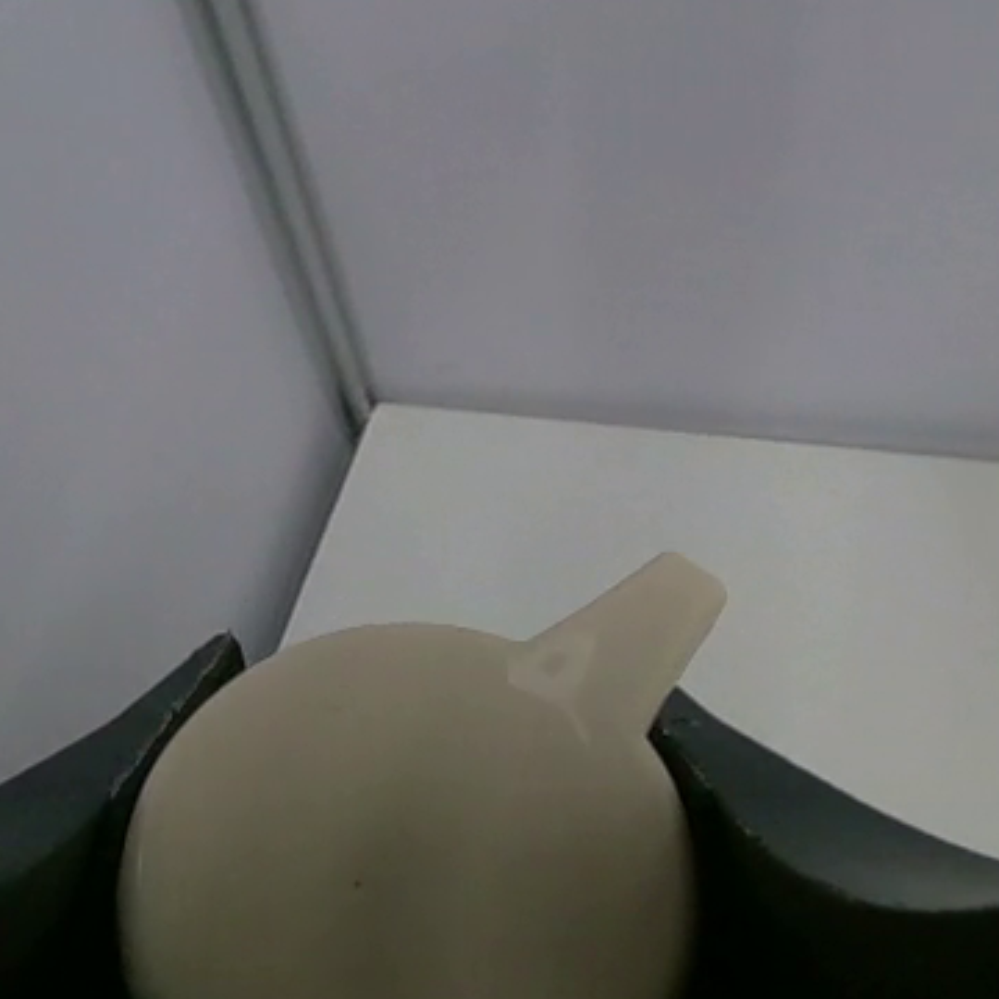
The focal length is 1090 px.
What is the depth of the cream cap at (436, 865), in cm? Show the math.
True size ≈ 4.6 cm
Opposite edges: (123, 865), (695, 865)
Size in pixels = 695 − 123 = 572 px
Depth = focal length × true size / size in pixels = 1090 × 4.6 / 572 = 8.8 cm
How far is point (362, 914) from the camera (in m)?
0.088
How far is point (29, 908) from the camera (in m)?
0.068
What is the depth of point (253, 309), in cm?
69.3
